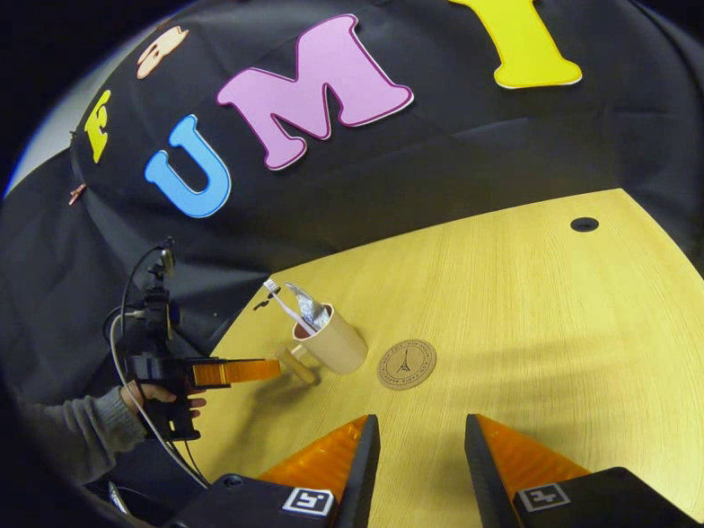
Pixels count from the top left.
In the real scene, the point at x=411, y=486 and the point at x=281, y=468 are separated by 0.206 metres, point to point.
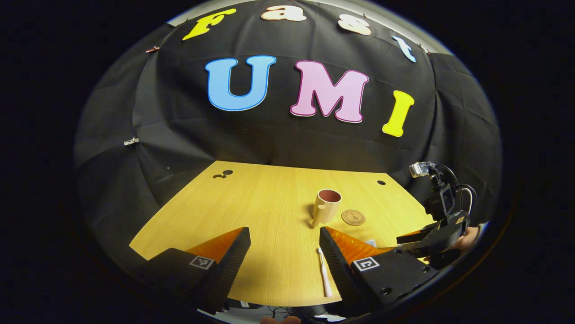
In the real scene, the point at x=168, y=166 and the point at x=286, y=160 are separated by 0.682 metres, point to point.
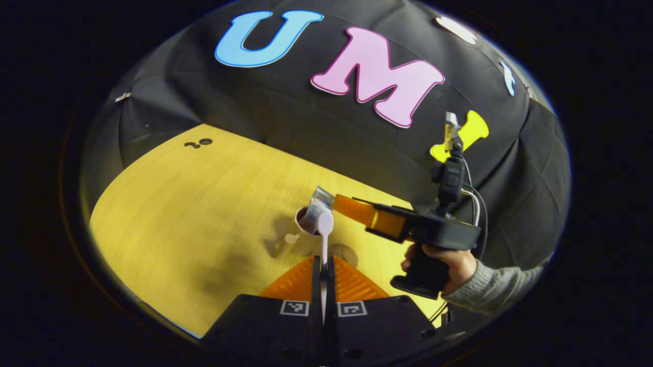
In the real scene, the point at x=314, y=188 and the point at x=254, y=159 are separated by 0.241 metres, point to point.
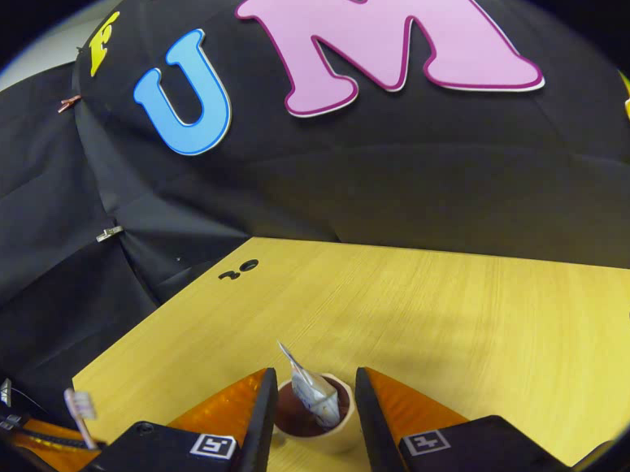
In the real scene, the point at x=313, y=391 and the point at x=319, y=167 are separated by 0.390 metres, point to point.
